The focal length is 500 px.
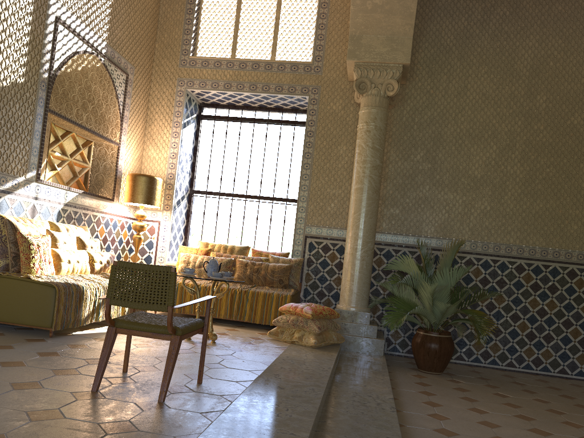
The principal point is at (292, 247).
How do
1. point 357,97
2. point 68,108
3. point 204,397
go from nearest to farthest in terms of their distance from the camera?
point 204,397
point 68,108
point 357,97

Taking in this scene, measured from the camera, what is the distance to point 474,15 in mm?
10561

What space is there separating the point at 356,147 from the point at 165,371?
6728mm

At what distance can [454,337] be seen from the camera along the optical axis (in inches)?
407

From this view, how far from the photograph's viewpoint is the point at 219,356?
675 centimetres

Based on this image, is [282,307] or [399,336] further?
[399,336]

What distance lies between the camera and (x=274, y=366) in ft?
21.2

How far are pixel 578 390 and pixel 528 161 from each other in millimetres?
4509

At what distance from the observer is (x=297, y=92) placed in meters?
11.0

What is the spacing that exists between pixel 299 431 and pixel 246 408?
657 mm

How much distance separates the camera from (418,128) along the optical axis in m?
10.6

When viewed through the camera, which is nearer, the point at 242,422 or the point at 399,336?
the point at 242,422

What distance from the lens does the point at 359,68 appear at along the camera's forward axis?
9.82m

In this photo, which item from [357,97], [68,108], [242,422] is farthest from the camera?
[357,97]

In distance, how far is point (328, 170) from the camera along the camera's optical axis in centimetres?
1087

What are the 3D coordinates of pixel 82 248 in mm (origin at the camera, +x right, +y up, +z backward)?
(-3568, -20, -8619)

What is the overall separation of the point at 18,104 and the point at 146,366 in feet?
14.8

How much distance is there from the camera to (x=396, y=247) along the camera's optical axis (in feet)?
34.7

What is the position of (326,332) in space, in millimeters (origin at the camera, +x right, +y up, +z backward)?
(590, -1453, -8632)

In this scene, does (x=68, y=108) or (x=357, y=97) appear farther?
(x=357, y=97)

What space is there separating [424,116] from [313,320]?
17.0ft

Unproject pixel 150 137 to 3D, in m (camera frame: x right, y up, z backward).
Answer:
(-3.21, 2.51, -11.49)

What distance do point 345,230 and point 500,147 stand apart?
358 cm
